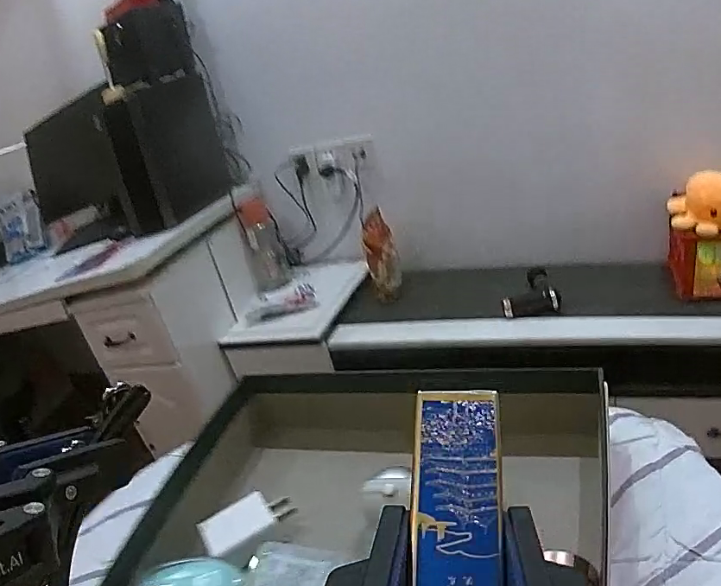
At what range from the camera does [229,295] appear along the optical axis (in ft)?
4.506

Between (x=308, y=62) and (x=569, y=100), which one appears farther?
(x=308, y=62)

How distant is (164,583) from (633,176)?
125.7cm

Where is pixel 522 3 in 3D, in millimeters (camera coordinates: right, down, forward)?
(336, -691, 1069)

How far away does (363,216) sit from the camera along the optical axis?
4.728ft

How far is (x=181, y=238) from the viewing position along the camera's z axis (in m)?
1.215

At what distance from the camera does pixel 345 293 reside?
133.9 cm

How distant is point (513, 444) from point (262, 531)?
17.9cm

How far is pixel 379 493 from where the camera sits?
28.1cm

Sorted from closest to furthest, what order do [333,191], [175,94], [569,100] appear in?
1. [569,100]
2. [175,94]
3. [333,191]

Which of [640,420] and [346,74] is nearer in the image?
[640,420]

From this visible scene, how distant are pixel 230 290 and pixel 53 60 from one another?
118.5cm

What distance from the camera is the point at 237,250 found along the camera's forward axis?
141.6cm

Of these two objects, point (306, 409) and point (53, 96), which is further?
point (53, 96)

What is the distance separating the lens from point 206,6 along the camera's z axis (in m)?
1.313

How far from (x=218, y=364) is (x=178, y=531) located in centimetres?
102.1

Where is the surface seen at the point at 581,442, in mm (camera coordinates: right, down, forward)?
(147, 98, 324)

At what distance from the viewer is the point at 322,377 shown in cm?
39.8

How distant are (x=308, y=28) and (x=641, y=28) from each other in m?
0.802

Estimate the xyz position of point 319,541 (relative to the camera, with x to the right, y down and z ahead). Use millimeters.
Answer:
(-30, 156, 313)

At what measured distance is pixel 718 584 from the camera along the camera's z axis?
200mm

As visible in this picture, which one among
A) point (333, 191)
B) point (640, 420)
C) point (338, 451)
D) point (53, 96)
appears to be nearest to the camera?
point (640, 420)

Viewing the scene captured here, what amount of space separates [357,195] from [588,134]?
0.612 metres
